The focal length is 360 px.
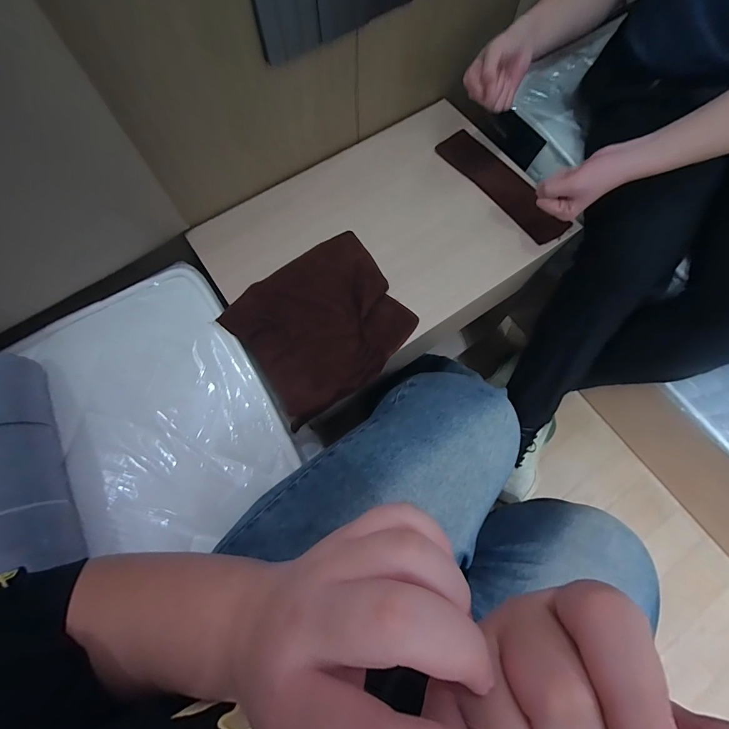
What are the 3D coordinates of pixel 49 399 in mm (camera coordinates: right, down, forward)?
(-466, 52, 534)

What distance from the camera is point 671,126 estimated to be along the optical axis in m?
0.50

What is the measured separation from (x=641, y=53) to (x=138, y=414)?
1.06 metres

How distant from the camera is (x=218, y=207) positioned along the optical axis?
2.119 ft

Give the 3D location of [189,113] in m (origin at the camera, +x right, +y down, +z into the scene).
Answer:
(-0.247, -0.354, 0.509)

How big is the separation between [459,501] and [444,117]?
730 millimetres

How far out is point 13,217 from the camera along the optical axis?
382 millimetres

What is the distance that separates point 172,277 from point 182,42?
1.034ft

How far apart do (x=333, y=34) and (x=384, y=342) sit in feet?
1.49

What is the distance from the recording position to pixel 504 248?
635 millimetres

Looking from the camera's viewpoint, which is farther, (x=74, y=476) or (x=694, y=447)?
(x=694, y=447)

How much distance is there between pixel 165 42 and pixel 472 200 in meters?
0.50

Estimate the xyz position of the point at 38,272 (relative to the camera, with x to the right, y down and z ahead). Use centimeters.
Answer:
(-42.8, -12.1, 47.4)

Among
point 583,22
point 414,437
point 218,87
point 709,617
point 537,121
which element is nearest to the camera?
point 414,437

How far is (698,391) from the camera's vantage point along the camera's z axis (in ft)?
2.50

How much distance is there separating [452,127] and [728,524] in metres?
1.24

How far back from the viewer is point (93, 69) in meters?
0.41

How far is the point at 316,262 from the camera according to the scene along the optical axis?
62.7 centimetres

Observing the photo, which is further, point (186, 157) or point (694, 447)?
point (694, 447)

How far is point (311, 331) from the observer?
0.58 m

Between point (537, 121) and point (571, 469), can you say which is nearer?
point (537, 121)

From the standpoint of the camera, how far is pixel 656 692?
0.348ft

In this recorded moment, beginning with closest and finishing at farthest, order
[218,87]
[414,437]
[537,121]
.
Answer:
1. [414,437]
2. [218,87]
3. [537,121]
